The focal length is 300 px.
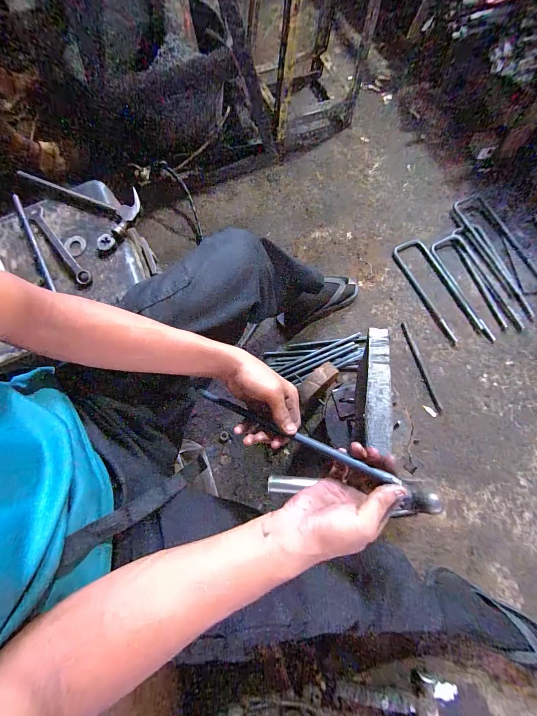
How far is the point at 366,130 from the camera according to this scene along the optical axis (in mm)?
1194

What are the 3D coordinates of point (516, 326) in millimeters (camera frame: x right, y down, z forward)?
(768, -99, 933)

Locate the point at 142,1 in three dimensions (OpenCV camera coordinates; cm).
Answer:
(-45.5, -128.8, 108.5)

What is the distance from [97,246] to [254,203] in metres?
0.66

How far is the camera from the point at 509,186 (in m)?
0.98

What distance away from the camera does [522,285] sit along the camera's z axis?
0.97 metres

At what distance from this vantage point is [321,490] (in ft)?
1.14

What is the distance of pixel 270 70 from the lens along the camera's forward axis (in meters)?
1.16

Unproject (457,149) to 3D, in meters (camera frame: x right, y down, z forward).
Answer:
(0.697, -0.766, 1.106)

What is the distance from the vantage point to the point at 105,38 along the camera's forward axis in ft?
3.96

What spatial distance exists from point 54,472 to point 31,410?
0.07 m

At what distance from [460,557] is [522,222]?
1033mm

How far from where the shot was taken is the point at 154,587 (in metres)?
0.28

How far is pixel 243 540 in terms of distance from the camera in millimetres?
304

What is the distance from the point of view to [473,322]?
942 millimetres

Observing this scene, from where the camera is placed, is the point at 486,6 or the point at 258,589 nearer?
the point at 258,589

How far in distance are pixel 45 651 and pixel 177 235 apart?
1113 mm

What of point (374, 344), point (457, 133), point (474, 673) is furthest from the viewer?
point (457, 133)

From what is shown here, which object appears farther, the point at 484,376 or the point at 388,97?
the point at 388,97

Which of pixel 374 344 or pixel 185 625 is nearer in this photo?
pixel 185 625

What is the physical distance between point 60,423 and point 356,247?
0.99m

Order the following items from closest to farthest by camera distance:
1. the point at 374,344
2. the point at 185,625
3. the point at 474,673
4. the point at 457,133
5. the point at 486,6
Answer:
the point at 185,625
the point at 374,344
the point at 474,673
the point at 486,6
the point at 457,133

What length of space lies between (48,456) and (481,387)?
3.376 feet
